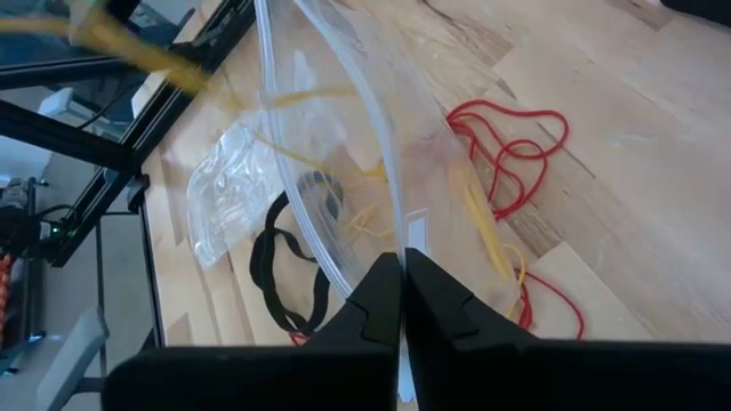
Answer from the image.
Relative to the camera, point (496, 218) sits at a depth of 10 inches.
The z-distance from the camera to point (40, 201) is 131 inches.
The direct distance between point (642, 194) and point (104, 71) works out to 23 inches.
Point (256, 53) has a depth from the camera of 19 inches.
